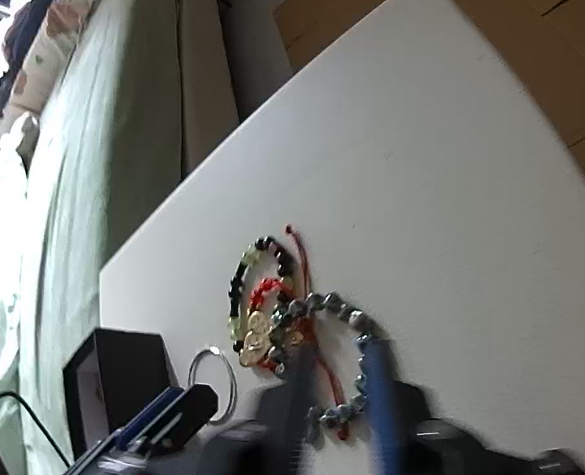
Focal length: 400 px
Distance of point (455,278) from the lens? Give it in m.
0.151 m
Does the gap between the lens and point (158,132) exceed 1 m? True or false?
false
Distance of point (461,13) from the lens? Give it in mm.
171 mm
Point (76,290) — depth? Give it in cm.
49.4 cm
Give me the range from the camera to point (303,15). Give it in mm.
1038 mm
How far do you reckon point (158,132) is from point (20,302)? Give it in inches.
28.3 in
